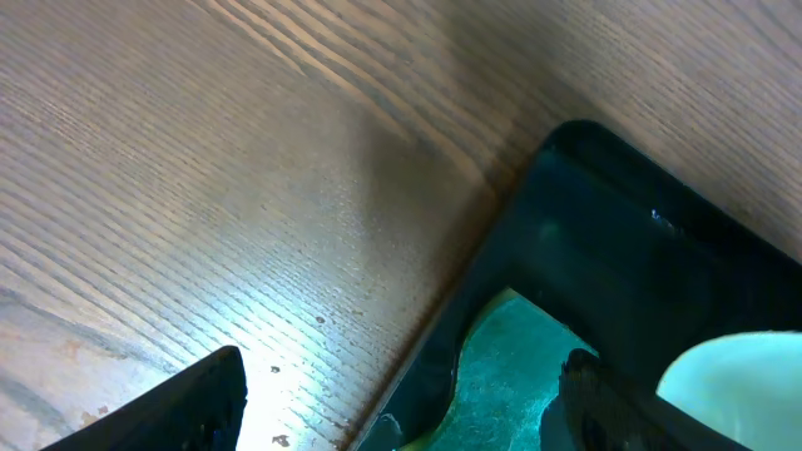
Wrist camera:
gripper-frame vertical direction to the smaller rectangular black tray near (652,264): Down.
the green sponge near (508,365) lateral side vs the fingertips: Right.
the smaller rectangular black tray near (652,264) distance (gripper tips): 9.1 in.
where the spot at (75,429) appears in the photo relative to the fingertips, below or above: Below.
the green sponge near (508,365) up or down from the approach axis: Down.
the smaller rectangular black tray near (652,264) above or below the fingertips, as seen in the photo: Above.
